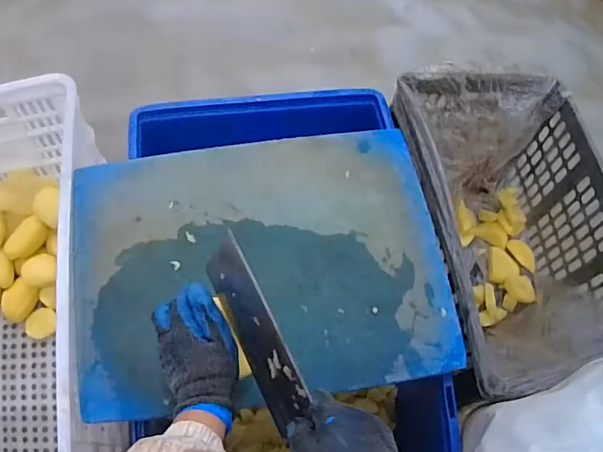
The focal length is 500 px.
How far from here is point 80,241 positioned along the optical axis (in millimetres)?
581

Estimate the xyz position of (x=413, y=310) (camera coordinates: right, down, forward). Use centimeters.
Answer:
(13.9, 10.0, 59.1)

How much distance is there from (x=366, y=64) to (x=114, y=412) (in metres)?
0.995

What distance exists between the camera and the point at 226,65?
1.142m

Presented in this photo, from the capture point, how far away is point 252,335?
1.498ft

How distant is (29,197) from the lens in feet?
2.771

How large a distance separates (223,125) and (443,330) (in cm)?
42.6

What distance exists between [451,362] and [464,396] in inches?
9.72

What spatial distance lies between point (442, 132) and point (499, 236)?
11.82 inches

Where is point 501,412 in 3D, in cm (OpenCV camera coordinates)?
(23.2, 19.7, 49.4)

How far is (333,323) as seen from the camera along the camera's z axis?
1.877ft

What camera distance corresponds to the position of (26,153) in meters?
0.807

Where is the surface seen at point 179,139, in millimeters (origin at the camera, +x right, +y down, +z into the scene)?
(-177, -129, 712)

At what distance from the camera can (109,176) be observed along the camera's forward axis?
0.625m

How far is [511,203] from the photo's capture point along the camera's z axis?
0.969 meters

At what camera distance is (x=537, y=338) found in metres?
0.718

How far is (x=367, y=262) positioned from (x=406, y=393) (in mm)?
261

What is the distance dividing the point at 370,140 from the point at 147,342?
409mm
